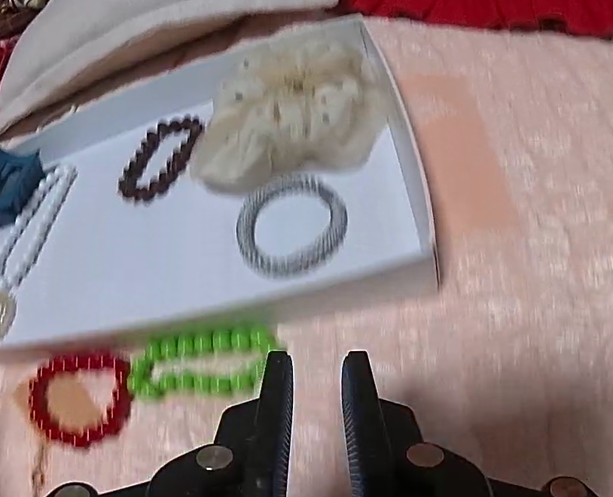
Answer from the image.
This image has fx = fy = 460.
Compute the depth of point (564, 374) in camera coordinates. 15.5 cm.
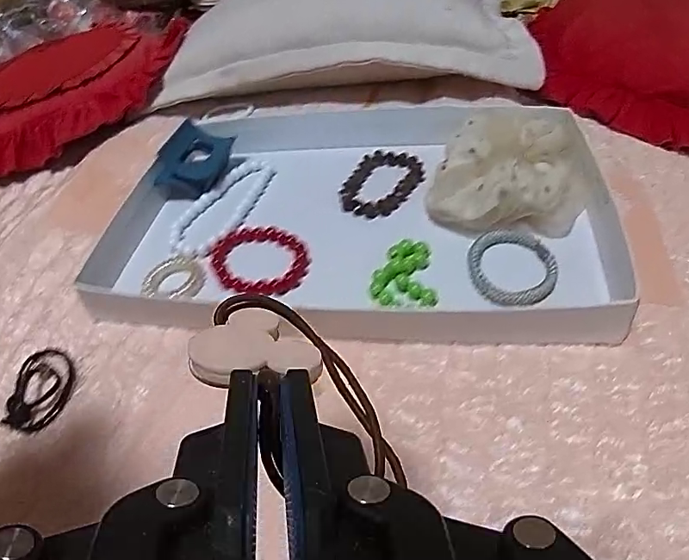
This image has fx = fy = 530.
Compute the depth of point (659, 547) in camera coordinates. 18.6 cm.
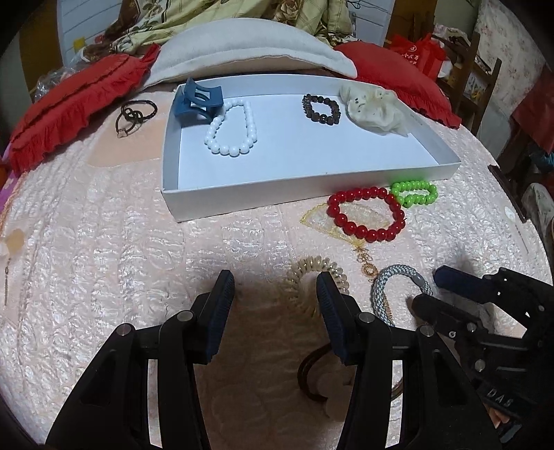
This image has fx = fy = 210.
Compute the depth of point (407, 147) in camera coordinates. 23.5 cm.
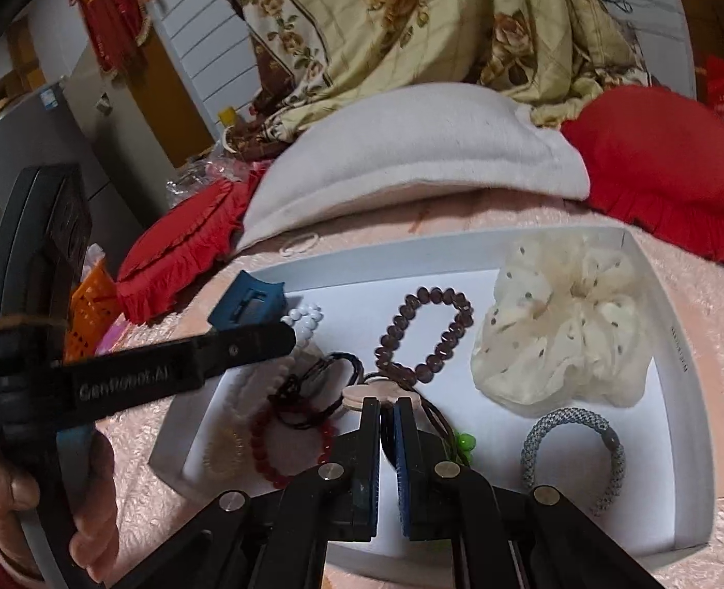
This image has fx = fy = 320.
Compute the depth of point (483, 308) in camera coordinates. 20.6 cm.
